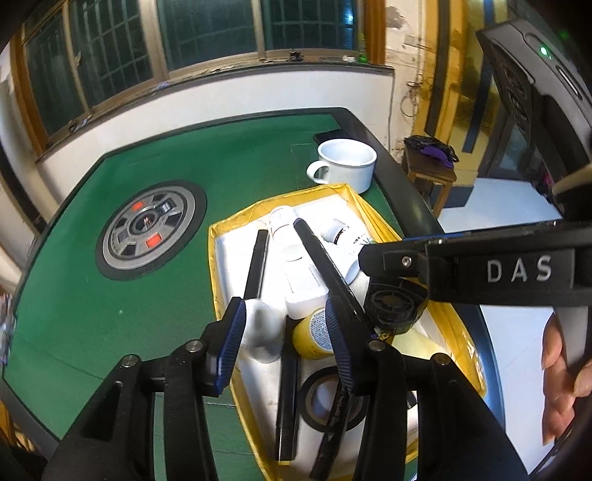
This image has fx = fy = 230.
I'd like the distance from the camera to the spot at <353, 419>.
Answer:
13.5 cm
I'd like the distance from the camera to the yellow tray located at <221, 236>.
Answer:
27.3 cm
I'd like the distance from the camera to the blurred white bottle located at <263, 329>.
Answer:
14.7 cm
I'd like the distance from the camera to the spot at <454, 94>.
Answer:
81.3 cm
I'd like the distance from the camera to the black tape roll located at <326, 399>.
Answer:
15.4 cm
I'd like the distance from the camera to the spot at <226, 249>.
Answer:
26.9 cm
